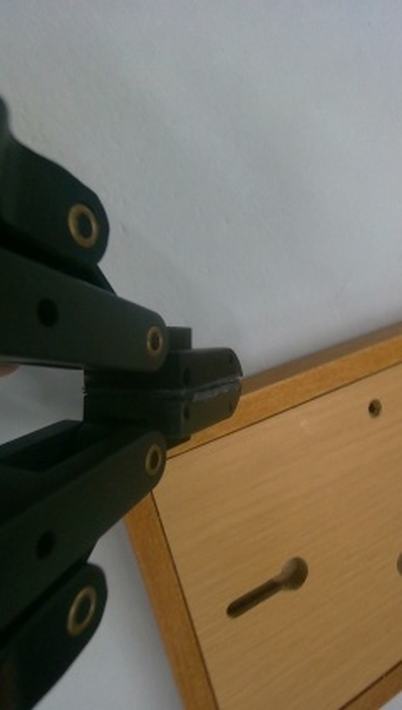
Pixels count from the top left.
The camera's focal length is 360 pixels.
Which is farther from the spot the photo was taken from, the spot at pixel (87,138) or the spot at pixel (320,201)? the spot at pixel (320,201)
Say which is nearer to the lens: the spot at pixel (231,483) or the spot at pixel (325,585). the spot at pixel (231,483)
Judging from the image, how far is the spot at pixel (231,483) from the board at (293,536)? around 41 mm
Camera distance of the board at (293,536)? around 150 mm
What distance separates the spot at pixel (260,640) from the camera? around 142 mm
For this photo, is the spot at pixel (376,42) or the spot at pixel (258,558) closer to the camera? the spot at pixel (258,558)
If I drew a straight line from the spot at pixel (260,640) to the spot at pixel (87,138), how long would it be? around 201 mm
